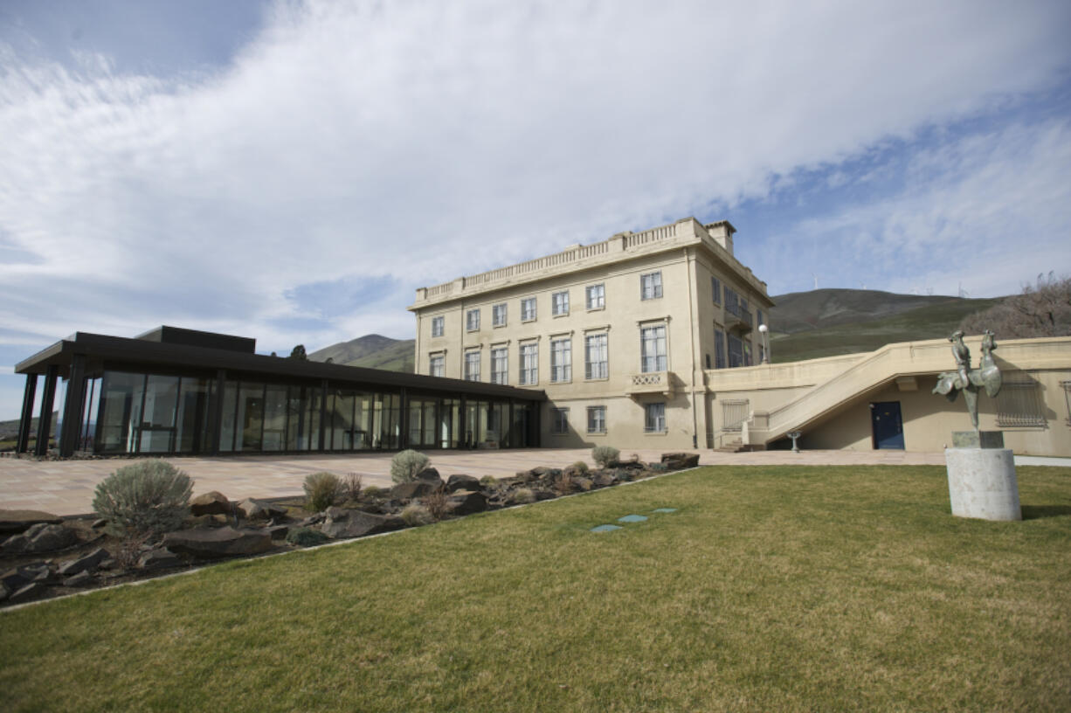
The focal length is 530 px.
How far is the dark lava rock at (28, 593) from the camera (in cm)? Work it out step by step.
Opposite edges: (8, 601), (47, 586)
Real span ≈ 36.1 cm
Span in the image = √((47 - 8)² + (601 - 586)²) = 42 px
Distance from the camera = focal length × real span / span in the image = 530 × 36.1 / 42 = 455.5 cm
